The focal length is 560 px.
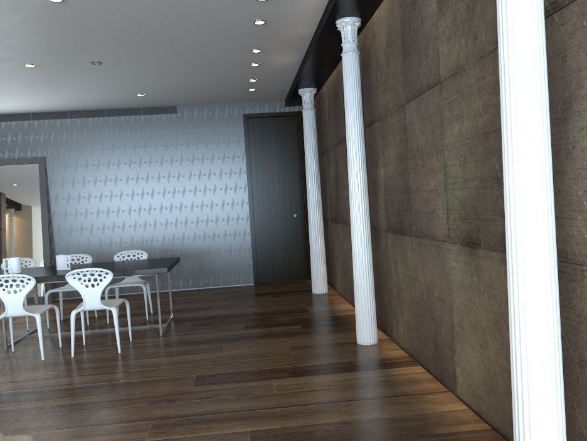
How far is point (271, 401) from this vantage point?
3.70m

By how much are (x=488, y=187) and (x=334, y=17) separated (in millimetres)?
2586

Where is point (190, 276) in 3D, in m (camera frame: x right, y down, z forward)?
(-1.68, 0.91, 9.11)

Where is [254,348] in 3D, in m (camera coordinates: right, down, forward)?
(-0.36, 1.18, 5.09)

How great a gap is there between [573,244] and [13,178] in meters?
8.60

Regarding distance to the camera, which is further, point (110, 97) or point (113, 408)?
point (110, 97)

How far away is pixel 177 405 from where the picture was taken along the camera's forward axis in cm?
374

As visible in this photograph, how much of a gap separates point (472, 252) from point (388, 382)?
128cm

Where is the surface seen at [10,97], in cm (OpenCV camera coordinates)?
(-386, -168, 759)

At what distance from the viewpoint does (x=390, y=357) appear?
4551mm

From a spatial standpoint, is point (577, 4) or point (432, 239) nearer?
point (577, 4)

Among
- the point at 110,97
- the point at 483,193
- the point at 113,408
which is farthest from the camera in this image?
the point at 110,97

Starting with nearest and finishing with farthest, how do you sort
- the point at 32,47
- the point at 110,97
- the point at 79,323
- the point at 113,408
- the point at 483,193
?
the point at 483,193, the point at 113,408, the point at 32,47, the point at 79,323, the point at 110,97

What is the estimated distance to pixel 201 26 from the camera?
517 centimetres

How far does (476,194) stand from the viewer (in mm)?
3071

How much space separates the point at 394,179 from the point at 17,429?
10.8 ft

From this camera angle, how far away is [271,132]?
9.27m

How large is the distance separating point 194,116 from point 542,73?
7.55 m

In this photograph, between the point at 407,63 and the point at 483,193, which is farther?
the point at 407,63

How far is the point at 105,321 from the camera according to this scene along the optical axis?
269 inches

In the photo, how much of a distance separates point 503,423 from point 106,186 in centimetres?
746

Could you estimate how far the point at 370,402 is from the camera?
3570 mm

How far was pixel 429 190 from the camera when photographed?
383cm
